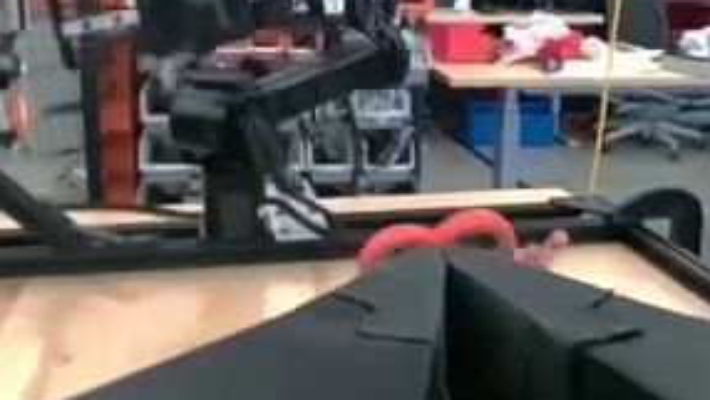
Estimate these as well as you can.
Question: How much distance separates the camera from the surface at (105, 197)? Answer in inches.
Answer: 99.7 in.

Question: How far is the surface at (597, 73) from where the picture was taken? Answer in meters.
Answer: 2.313 m.

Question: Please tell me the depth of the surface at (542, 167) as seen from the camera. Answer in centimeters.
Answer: 371.8 cm.

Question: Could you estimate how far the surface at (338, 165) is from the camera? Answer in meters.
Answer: 2.311 m.

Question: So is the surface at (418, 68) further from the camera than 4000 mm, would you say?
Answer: No.

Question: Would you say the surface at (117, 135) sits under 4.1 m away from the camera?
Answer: Yes.

